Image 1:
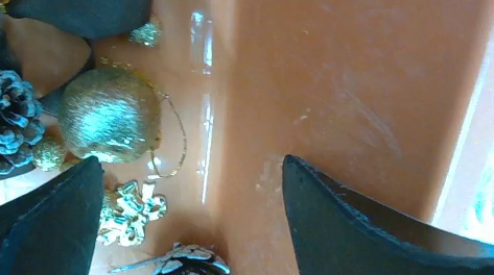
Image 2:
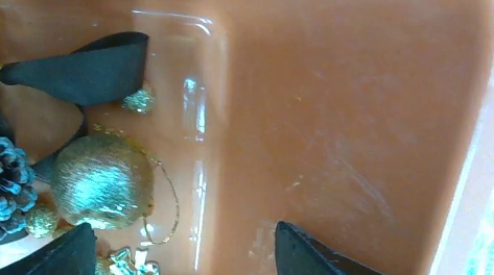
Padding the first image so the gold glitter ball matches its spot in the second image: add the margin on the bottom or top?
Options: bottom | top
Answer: top
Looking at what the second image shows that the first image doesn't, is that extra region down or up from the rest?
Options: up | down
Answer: up
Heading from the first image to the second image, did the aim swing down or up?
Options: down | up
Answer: up
